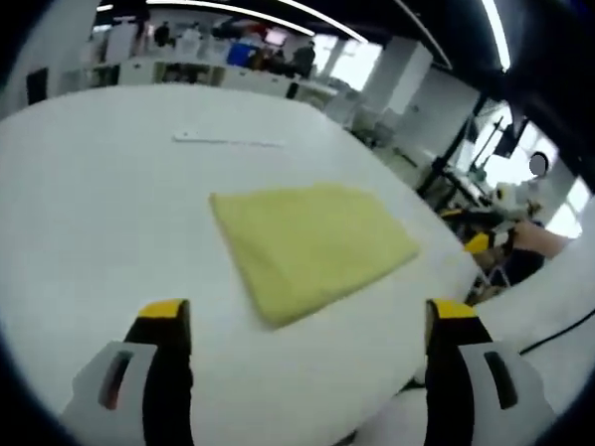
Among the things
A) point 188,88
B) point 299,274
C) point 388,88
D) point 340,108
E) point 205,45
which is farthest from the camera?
point 388,88

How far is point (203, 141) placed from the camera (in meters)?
0.421

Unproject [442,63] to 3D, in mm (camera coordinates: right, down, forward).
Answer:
(3232, -3578, 2854)

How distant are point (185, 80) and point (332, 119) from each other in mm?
3358

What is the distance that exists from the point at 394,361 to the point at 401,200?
0.483m

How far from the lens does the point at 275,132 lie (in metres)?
0.592

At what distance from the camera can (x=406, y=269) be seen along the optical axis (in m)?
0.356

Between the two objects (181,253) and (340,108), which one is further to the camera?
(340,108)

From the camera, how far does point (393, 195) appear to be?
582 mm

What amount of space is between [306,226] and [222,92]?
0.794 metres

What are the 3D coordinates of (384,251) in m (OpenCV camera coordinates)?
(0.159, 0.054, 0.363)

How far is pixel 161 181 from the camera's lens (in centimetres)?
29.3

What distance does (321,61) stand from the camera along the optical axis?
5.832 m

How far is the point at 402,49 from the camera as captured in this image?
8.845ft

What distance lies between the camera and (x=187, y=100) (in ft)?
1.901

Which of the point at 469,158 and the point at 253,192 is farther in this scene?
the point at 469,158

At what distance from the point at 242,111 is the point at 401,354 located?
0.781m

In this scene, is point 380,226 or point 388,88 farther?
point 388,88

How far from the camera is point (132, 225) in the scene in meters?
0.218

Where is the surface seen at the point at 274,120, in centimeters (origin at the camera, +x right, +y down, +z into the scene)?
(-8.5, -35.8, 67.9)

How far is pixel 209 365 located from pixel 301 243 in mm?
205

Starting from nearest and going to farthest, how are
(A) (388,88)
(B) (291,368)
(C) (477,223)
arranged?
(B) (291,368), (C) (477,223), (A) (388,88)

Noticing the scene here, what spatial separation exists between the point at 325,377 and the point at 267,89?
99.54 inches
